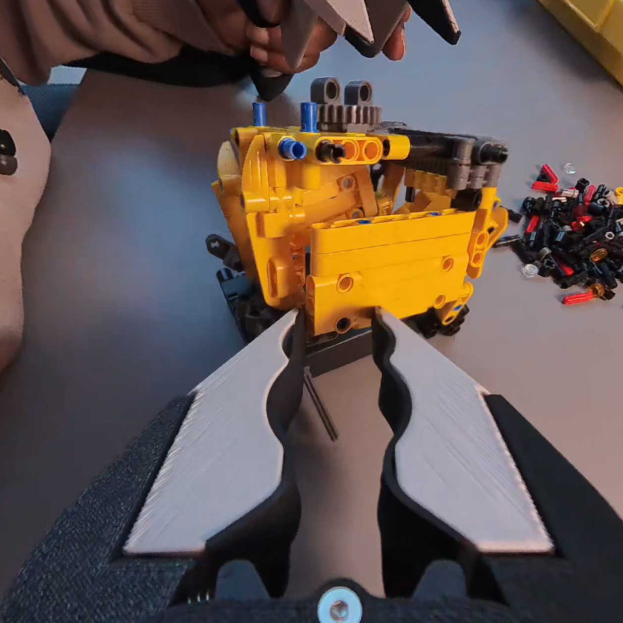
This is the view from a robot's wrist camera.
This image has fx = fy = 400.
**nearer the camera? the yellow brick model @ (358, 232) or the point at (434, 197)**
yellow brick model @ (358, 232)

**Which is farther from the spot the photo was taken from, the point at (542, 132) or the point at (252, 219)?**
point at (542, 132)

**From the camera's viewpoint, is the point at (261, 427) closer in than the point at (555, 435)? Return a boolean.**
true

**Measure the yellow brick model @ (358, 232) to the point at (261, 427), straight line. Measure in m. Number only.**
0.072

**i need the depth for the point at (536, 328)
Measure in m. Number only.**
0.204

